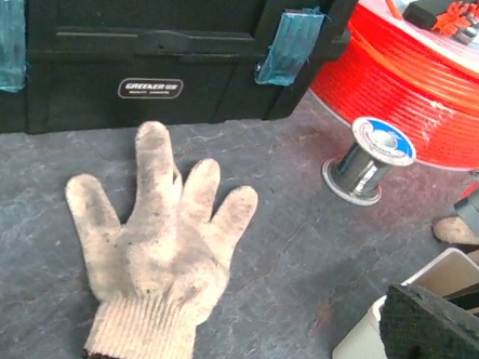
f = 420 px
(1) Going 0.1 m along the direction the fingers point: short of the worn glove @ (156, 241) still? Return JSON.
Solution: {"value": true}
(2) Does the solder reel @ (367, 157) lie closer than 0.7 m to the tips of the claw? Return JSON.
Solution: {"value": true}
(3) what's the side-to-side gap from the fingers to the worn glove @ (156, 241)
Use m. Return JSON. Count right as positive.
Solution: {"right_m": -0.023}
